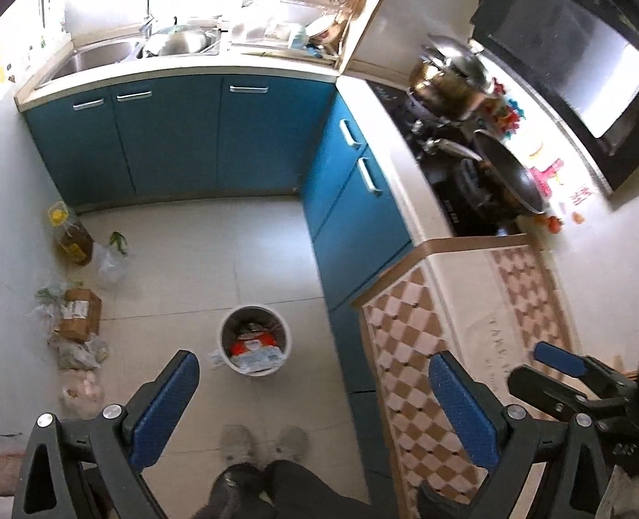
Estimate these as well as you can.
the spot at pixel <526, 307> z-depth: 57.0 centimetres.
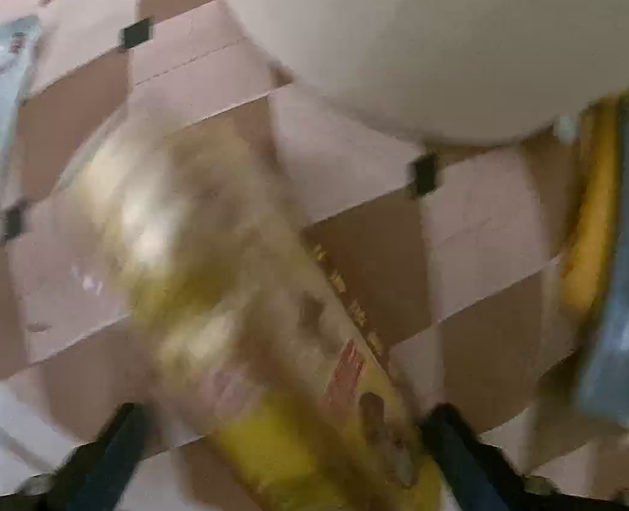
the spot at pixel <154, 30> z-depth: 11.6 centimetres.
